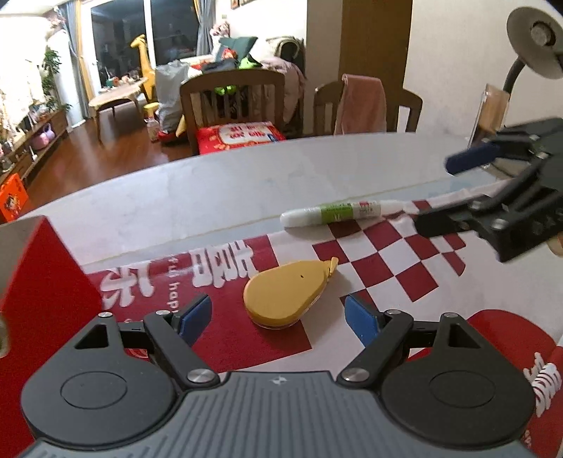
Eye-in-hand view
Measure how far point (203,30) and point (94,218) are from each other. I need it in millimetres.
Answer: ~4436mm
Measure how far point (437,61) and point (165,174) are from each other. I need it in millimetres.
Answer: ~992mm
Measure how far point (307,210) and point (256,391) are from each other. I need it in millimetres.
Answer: ~232mm
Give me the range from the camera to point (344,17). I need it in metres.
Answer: ~1.409m
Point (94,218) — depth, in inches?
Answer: ~11.6in
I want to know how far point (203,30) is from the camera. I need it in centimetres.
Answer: ~315.3cm
